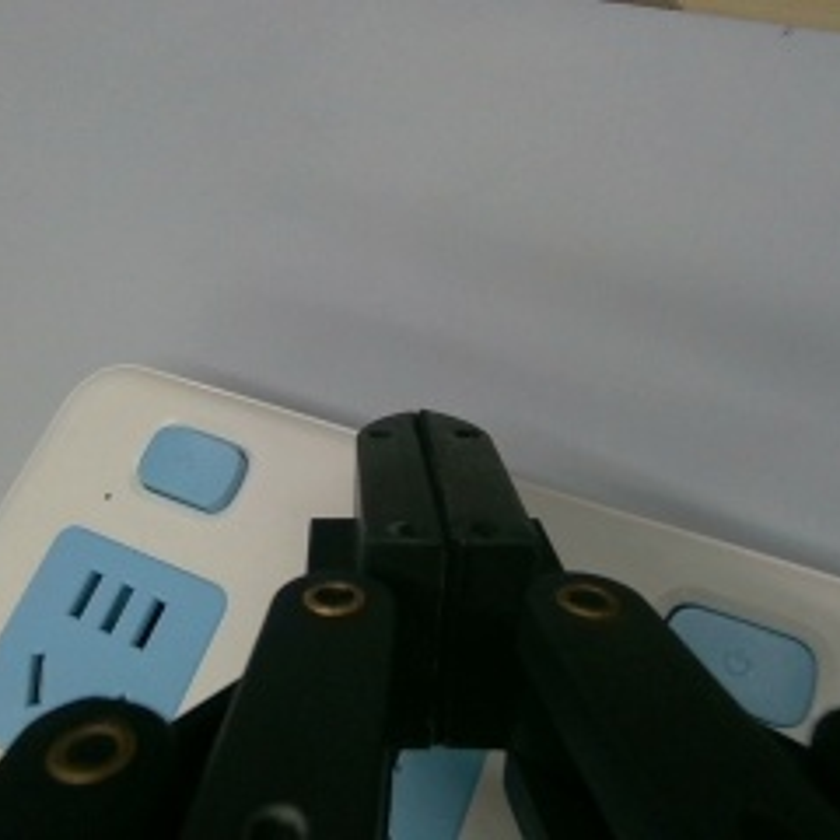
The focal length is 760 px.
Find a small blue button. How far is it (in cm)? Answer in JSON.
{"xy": [194, 467], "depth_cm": 12.6}
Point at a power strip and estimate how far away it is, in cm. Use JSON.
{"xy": [141, 551], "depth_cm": 12.2}
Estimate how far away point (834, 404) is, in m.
0.14
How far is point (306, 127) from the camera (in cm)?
19.9
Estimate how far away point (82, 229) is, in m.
0.20
